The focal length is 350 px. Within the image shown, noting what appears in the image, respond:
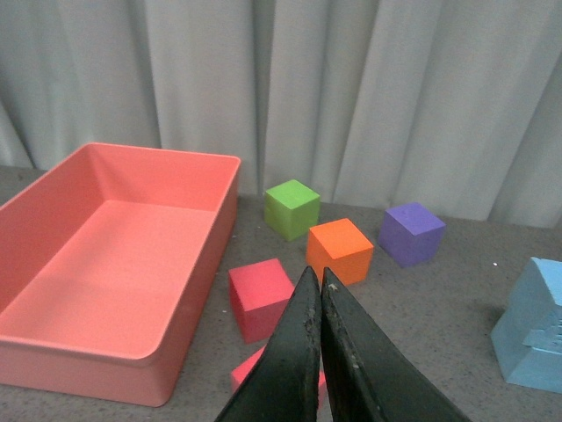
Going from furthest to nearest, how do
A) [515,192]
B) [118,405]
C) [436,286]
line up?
[515,192], [436,286], [118,405]

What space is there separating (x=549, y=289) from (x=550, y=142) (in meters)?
0.324

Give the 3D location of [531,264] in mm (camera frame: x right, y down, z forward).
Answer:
(241, 46, 333)

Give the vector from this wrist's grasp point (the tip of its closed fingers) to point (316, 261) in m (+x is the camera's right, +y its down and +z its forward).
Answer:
(0.037, 0.040, 0.355)

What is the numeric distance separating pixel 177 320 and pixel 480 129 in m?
0.471

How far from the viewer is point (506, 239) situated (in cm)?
55.7

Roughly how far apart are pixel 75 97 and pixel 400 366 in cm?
68.4

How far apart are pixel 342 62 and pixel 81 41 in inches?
14.78

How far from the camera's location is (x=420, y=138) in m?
0.533

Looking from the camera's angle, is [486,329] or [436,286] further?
[436,286]

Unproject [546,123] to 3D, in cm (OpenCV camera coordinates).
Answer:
(39.0, -13.6, 50.8)

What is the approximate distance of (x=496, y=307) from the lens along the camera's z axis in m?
0.441

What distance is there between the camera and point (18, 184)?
0.628 meters

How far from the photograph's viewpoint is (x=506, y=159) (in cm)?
52.8

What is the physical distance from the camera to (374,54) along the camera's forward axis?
449 mm

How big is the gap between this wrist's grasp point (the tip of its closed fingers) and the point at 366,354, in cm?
3.6

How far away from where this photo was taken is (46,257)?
457 mm

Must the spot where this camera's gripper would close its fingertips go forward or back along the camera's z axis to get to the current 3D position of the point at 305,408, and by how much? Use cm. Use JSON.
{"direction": "back", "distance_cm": 4.5}

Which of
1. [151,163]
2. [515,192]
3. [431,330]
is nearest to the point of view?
[431,330]

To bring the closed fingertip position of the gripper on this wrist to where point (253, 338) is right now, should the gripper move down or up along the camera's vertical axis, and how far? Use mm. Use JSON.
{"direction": "down", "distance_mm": 112}

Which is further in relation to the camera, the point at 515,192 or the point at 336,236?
the point at 515,192

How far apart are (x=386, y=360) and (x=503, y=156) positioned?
0.569 metres

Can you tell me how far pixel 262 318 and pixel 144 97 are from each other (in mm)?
413

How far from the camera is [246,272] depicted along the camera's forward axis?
38.3 cm

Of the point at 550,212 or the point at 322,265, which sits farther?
the point at 550,212

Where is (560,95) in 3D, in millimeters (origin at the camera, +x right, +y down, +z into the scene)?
(392, -169, 486)

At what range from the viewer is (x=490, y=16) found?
0.424m
